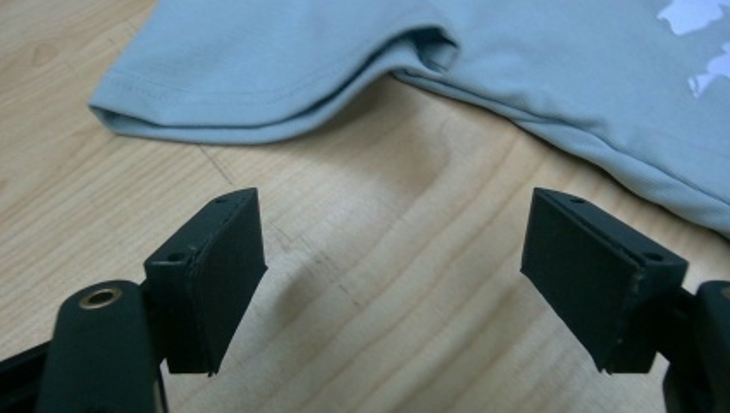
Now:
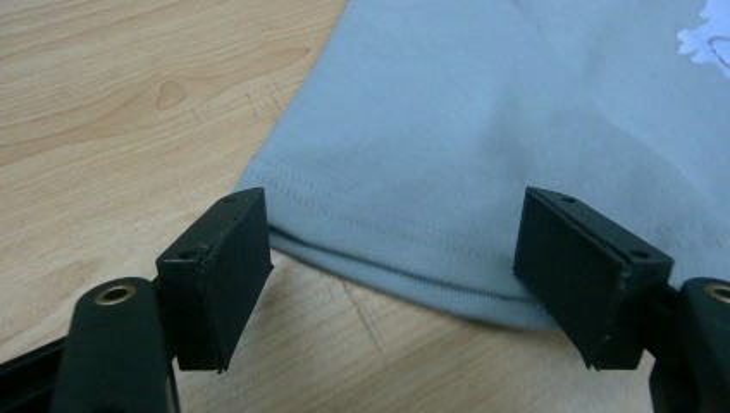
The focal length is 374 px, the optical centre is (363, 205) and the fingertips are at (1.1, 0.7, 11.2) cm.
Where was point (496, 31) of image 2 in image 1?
out of view
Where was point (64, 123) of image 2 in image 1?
out of view
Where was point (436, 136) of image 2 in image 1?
[269, 30]
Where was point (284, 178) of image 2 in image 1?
[137, 81]
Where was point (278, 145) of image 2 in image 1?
[128, 57]
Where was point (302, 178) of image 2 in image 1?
[152, 80]
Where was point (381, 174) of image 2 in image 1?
[221, 66]
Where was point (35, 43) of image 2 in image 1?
out of view
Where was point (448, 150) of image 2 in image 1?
[276, 39]
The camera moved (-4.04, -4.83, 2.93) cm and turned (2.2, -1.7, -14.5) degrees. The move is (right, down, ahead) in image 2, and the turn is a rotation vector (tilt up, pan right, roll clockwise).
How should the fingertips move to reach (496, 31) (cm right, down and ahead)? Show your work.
Same point in image 1: out of view, so can't triangulate
Depth ≈ 16.8 cm
Right of the camera = (x - centre x) × depth / focal length = (496 - 363) × 16.8 / 374 = 6.0 cm
Down from the camera = (y - centre y) × depth / focal length = (31 - 205) × 16.8 / 374 = -7.8 cm
From the fingertips = (right, down, depth) - fingertips = (6.0, -7.8, 16.8) - (1.1, 0.7, 11.2) = (4.9, -8.5, 5.6) cm
Between the fingers? no
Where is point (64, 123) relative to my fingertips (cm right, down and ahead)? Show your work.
Same point in image 1: out of view, so can't triangulate
Depth ≈ 13.5 cm
Right of the camera = (x - centre x) × depth / focal length = (64 - 363) × 13.5 / 374 = -10.8 cm
Down from the camera = (y - centre y) × depth / focal length = (123 - 205) × 13.5 / 374 = -3.0 cm
From the fingertips = (right, down, depth) - fingertips = (-10.8, -3.0, 13.5) - (1.1, 0.7, 11.2) = (-11.9, -3.7, 2.3) cm
Between the fingers? no
